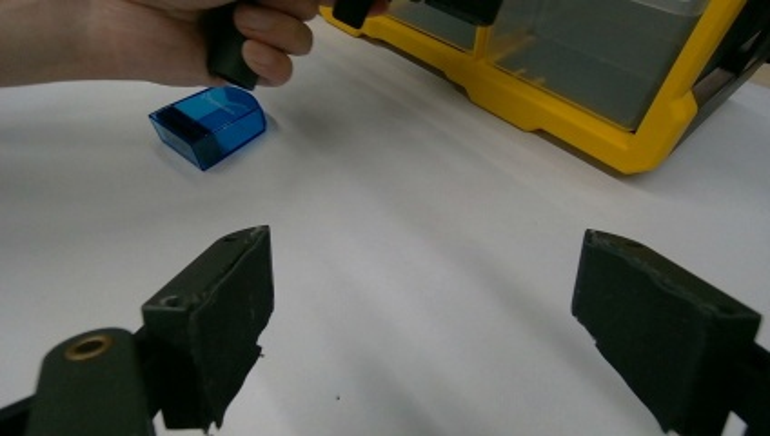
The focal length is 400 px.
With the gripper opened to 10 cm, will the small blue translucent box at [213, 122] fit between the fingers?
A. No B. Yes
B
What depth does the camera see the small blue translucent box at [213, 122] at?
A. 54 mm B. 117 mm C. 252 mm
C
